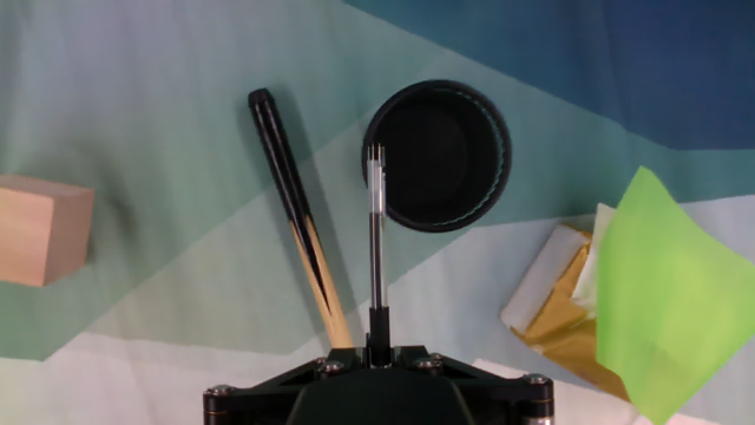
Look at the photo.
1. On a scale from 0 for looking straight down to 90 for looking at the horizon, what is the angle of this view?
About 8 deg.
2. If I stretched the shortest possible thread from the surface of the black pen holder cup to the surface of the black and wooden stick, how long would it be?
About 4.7 cm.
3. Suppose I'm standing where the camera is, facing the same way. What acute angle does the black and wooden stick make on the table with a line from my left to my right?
About 73 deg.
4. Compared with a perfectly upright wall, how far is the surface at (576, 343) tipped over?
About 66 deg.
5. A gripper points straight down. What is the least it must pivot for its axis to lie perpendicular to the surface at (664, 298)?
About 22 deg.
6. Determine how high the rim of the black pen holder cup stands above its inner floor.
About 9.3 cm.
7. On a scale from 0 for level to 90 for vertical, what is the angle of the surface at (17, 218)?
About 4 deg.
